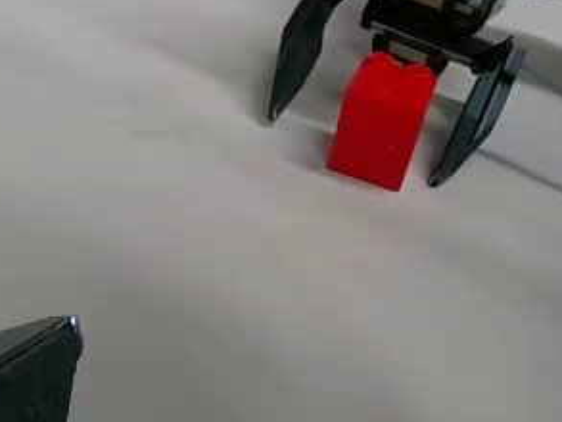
What's the depth of the spot at pixel [330, 137] in this frame? 332 mm
distance camera the spot at pixel [357, 373] 227 mm
camera to the spot at pixel [413, 66] distance pls 299 mm
For this image, determine the depth of the spot at pixel [206, 190]. 291 mm
Give the 3D distance separating the spot at pixel [434, 179] and the spot at pixel [330, 137]. 49 mm
From this vantage point, how far off is the spot at pixel [415, 156]? 331 mm
How far back from the lens is the spot at pixel [434, 179]? 314 mm
The spot at pixel [451, 257] is how far from the camera? 280 mm
